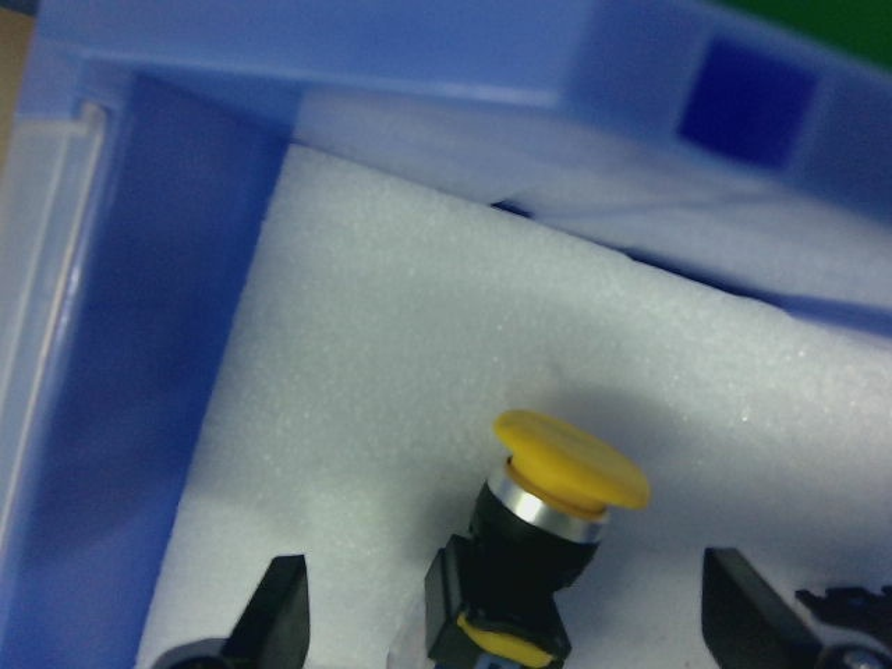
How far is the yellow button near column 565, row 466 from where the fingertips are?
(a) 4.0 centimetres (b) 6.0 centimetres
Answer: a
